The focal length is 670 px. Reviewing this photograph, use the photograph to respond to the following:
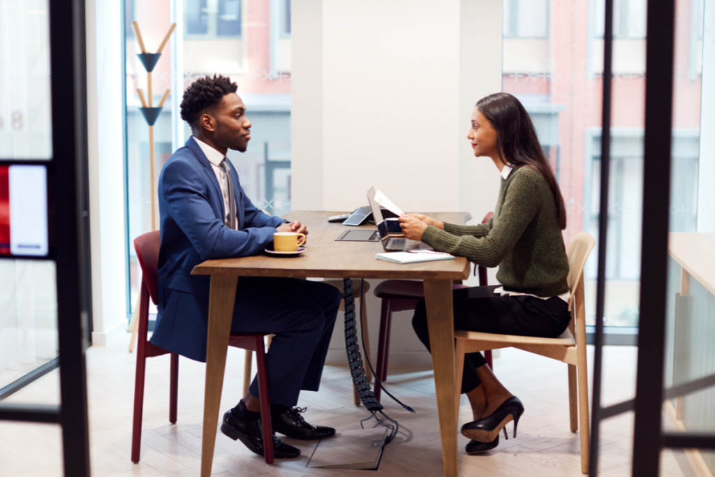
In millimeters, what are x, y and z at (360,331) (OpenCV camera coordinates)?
(16, 484, 3479)

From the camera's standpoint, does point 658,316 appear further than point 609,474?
No

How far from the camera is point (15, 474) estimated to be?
7.07 feet

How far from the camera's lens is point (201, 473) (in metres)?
2.03

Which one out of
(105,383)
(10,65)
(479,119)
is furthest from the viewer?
(105,383)

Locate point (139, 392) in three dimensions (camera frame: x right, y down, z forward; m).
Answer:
(-0.75, 0.53, 2.29)

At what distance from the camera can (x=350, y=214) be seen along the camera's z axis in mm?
2951

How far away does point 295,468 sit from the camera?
7.30 ft

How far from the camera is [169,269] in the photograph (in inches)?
86.1

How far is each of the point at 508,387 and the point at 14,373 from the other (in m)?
2.18

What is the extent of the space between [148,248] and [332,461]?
965 millimetres

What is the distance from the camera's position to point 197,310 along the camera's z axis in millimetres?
2104

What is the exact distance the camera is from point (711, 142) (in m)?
3.24

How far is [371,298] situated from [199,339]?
4.91ft

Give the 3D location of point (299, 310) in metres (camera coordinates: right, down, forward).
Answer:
(-0.19, 0.23, 2.18)

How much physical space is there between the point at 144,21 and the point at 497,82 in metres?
2.08

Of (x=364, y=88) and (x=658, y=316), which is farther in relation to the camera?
(x=364, y=88)

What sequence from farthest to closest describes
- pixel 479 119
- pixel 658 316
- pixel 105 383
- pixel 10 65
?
pixel 105 383, pixel 479 119, pixel 10 65, pixel 658 316

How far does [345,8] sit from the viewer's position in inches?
130

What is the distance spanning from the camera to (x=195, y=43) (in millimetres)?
3961

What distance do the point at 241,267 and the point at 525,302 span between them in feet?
3.11

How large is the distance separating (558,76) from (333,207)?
1.50 meters

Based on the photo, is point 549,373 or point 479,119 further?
point 549,373
